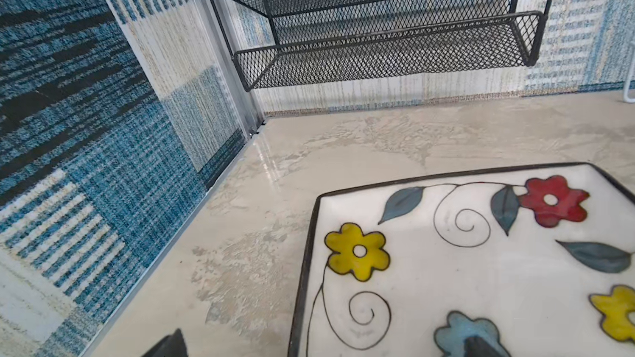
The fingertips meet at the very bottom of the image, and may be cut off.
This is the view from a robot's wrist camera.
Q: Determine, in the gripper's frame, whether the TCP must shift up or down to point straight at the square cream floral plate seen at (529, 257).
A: Down
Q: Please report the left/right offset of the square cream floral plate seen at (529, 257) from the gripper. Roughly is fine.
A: Right 130 mm
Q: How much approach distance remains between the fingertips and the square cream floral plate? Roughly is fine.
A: 77 mm
